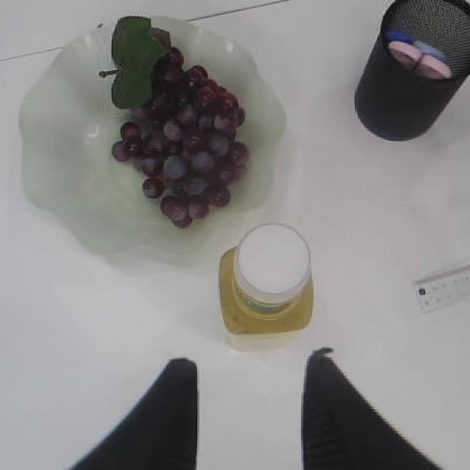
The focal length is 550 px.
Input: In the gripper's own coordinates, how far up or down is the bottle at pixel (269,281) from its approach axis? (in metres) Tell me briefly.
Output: It's 0.041 m down.
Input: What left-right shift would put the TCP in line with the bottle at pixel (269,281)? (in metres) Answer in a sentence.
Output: Compared with the fingertips, the bottle at pixel (269,281) sits off to the side by 0.012 m to the right.
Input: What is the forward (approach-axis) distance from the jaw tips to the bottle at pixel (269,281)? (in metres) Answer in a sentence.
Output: The along-axis distance from the fingertips to the bottle at pixel (269,281) works out to 0.153 m.
